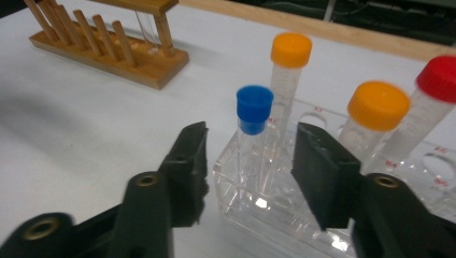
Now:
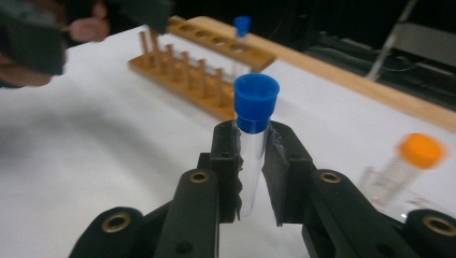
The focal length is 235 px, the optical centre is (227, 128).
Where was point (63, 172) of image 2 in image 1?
out of view
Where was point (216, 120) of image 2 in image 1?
[135, 83]
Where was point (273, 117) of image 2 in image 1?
[197, 68]
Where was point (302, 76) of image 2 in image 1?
[230, 23]
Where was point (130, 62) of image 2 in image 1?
[32, 39]
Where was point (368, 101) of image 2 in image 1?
hidden
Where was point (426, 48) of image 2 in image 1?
out of view
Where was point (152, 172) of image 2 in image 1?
[63, 148]
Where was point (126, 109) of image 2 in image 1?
[32, 89]
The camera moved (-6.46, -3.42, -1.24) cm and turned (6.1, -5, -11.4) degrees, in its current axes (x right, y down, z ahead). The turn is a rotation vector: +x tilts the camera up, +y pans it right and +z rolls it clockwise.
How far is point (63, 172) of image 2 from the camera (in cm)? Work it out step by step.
Match in image 1: out of view, so can't triangulate
Depth ≈ 25.2 cm
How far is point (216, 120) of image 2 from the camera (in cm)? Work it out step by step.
Match in image 1: (135, 83)
Lens distortion: small
Corrected for the turn = (135, 83) rotated by (-6.1, 5, 11.4) degrees = (167, 95)
Parallax in x = 167 - 216 = -49 px
Pixels from centre = 167 - 227 = -60 px
Depth = (focal length * move right - pixels from centre * move ahead) / parallax = (235 * (-6.46) - (-60) * (-1.24)) / (-49) = (-1518.1 - 74.4) / (-49) = -1592.5 / (-49) = 32.5 cm
